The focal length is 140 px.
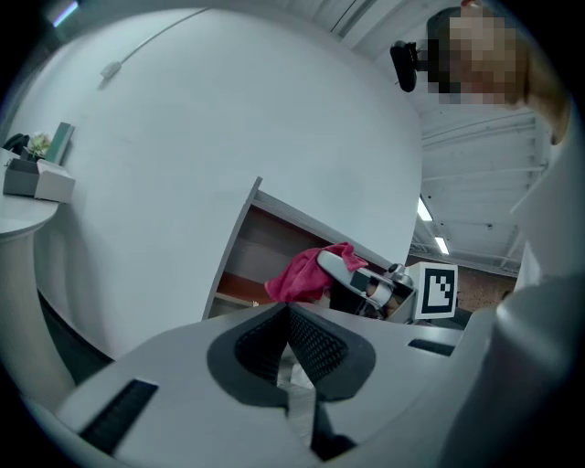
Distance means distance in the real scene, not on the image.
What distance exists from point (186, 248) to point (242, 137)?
0.385m

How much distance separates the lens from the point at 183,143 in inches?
12.29

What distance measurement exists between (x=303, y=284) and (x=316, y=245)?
0.312 m

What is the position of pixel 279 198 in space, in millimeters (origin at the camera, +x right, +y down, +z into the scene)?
(-45, -114, 436)

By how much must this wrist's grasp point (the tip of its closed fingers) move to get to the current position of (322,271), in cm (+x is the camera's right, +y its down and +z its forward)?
(3.4, 0.1, 8.0)

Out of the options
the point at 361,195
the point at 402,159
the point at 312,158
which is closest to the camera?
the point at 312,158

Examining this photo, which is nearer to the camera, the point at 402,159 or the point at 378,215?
the point at 378,215

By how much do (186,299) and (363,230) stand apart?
2.388ft

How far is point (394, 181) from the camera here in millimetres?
651

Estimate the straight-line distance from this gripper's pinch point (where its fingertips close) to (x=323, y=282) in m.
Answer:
0.085

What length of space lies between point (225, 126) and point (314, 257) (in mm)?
482

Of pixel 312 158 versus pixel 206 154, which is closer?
pixel 206 154

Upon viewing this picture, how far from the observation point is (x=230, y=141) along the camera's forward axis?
0.365m

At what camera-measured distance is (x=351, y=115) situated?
51.9 centimetres

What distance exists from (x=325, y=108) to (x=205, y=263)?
76.4 centimetres

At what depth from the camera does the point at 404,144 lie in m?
0.695

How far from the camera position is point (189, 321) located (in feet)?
1.155

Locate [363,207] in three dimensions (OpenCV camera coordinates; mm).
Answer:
(313, -120, 569)

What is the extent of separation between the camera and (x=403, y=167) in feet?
2.258

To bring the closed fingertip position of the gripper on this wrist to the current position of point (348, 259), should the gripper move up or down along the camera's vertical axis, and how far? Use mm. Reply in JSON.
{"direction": "up", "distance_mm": 21}

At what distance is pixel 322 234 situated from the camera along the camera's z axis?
350 mm

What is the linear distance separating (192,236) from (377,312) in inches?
18.23

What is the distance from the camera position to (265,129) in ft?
1.307

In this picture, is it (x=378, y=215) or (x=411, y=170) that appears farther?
(x=411, y=170)

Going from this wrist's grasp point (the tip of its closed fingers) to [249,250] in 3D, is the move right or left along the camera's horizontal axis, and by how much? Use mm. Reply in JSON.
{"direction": "left", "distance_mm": 142}

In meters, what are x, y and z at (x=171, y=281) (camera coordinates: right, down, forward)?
(-0.376, 0.149, 0.332)

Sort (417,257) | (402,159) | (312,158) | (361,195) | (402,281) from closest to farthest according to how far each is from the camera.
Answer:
(402,281), (312,158), (361,195), (402,159), (417,257)
